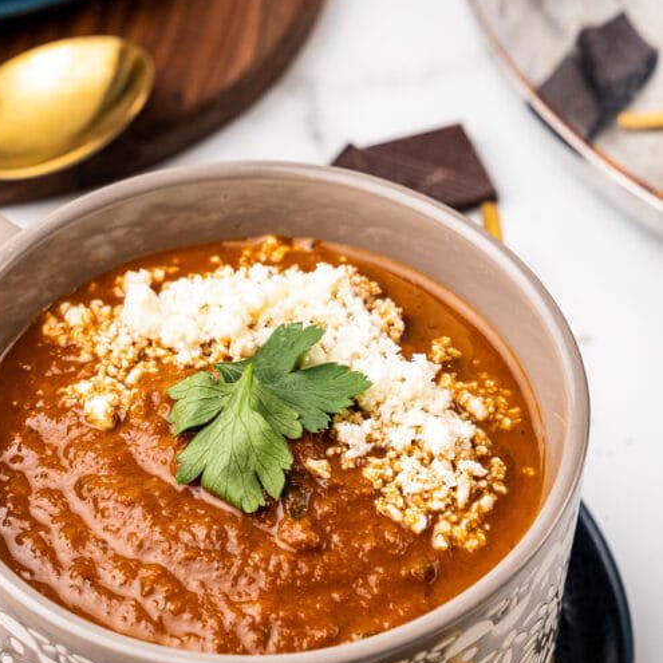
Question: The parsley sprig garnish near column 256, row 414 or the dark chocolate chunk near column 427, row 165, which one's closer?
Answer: parsley sprig garnish

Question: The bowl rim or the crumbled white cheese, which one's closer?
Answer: bowl rim

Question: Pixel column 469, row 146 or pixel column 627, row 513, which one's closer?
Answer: pixel column 627, row 513

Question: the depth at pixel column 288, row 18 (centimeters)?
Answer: 66.4

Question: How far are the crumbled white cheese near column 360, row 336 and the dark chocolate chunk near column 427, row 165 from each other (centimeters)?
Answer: 15.9

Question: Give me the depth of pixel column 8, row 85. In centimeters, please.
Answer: 63.8

